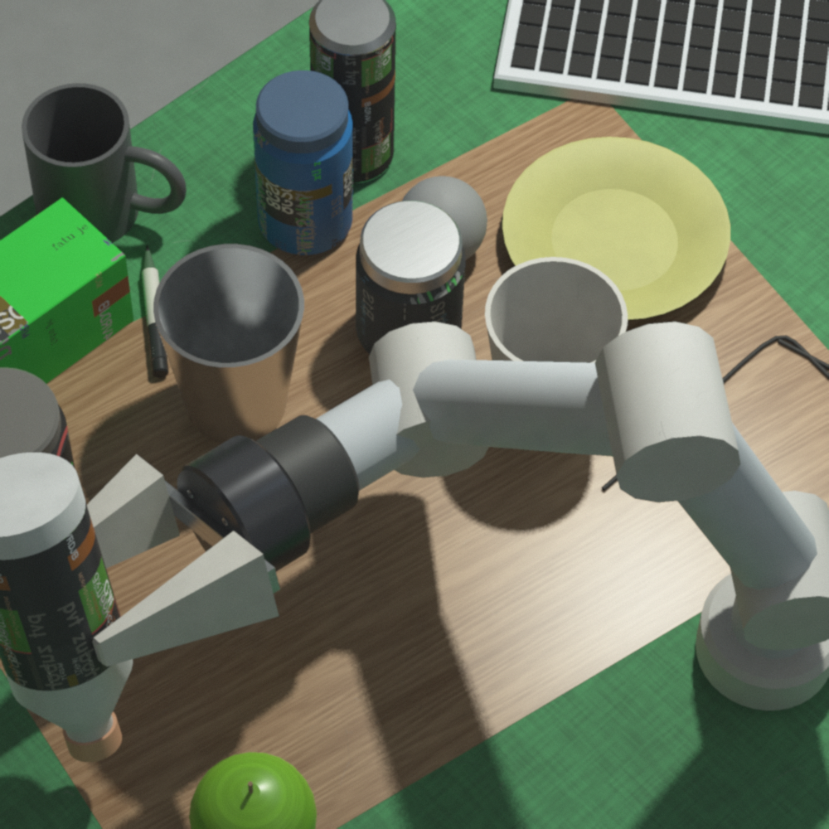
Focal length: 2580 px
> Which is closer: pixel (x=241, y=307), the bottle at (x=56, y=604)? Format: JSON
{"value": "bottle at (x=56, y=604)"}
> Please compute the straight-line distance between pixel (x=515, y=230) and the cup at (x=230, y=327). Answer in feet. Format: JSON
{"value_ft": 0.6}
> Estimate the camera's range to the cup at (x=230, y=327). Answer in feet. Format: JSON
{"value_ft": 5.1}
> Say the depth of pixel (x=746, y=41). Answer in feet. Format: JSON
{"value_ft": 5.6}
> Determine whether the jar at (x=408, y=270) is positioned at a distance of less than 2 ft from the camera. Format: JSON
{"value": false}
